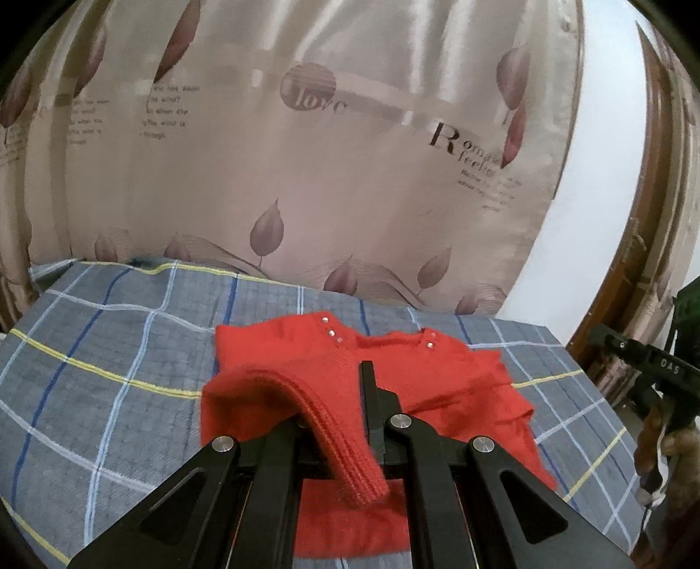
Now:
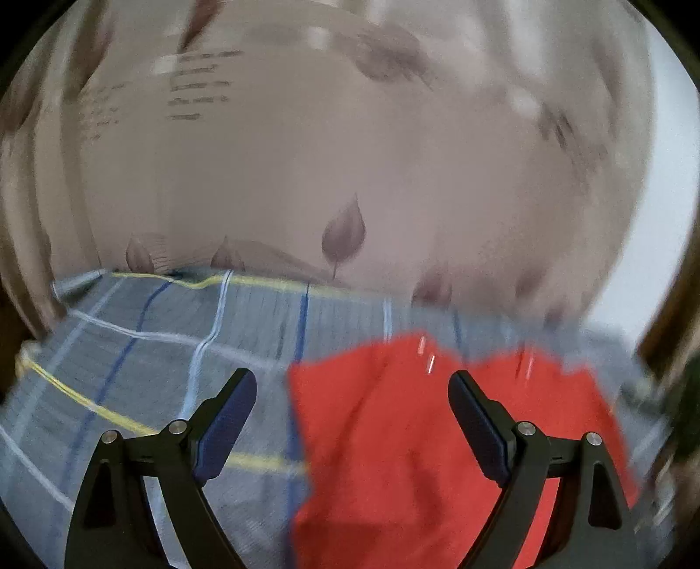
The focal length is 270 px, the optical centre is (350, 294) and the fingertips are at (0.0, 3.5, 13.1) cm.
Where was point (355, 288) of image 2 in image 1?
[276, 277]
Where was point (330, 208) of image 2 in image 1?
[257, 211]
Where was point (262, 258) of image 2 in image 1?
[204, 251]
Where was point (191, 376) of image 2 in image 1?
[144, 335]
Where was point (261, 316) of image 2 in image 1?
[200, 294]
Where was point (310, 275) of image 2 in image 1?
[241, 266]
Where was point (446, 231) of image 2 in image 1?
[350, 230]
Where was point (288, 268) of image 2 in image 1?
[224, 260]
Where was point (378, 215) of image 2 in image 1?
[294, 217]
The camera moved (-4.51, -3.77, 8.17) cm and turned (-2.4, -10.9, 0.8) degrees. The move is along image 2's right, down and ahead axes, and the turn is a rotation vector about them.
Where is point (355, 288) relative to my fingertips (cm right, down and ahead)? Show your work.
Same point in image 1: (276, 277)
Lens distortion: too large to triangulate
Depth by eye ≈ 37.2 cm
Right of the camera = (x - centre x) · depth / focal length = (355 - 350) · 37.2 / 270 = 0.7 cm
Down from the camera = (y - centre y) · depth / focal length = (288 - 294) · 37.2 / 270 = -0.8 cm
Offset = (right, down, depth) - fingertips = (0.7, -0.8, 37.2) - (0.0, 3.5, 13.1) = (0.7, -4.3, 24.1) cm
Between the fingers? no
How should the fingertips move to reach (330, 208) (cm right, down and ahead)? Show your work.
Same point in image 1: (257, 211)
Lens distortion: too large to triangulate
Depth by eye ≈ 30.4 cm
Right of the camera ≈ -2.4 cm
Down from the camera ≈ -10.1 cm
Offset = (right, down, depth) - fingertips = (-2.4, -10.1, 30.4) - (0.0, 3.5, 13.1) = (-2.4, -13.6, 17.3) cm
Between the fingers? no
